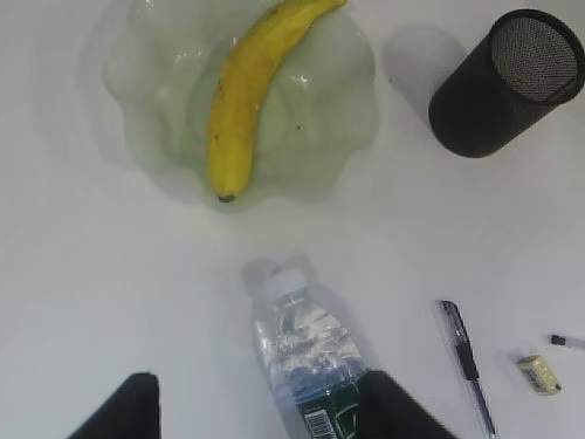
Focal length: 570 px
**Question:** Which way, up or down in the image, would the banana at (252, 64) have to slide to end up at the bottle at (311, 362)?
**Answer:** Down

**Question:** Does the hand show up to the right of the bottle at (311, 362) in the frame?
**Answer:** No

